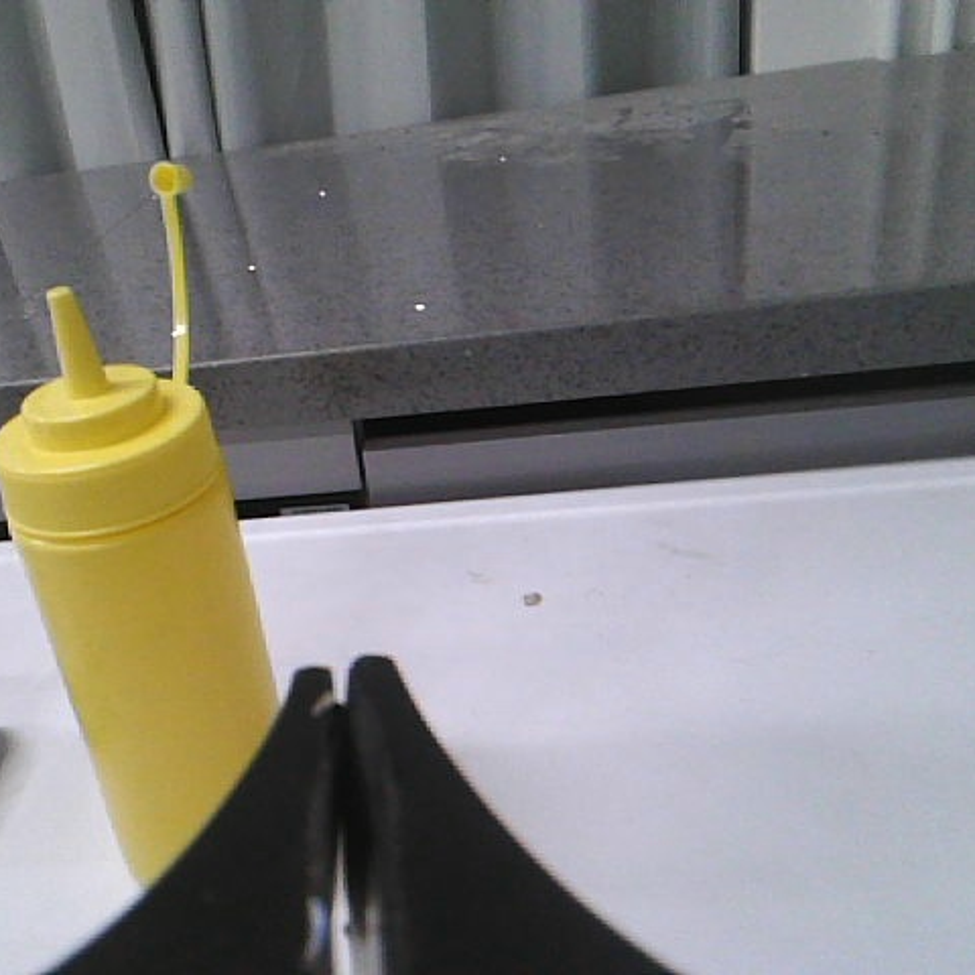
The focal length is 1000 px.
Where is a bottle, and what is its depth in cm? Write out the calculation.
Pixel: (108, 462)
Edge pixels: (39, 606), (240, 539)
Span in pixels = √((240 - 39)² + (606 - 539)²) = 212 px
Actual span ≈ 5.9 cm
Distance from the camera = focal length × actual span / span in pixels = 1000 × 5.9 / 212 = 27.8 cm
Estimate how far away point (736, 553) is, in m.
0.455
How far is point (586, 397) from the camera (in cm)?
52.6
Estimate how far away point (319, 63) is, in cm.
108.6
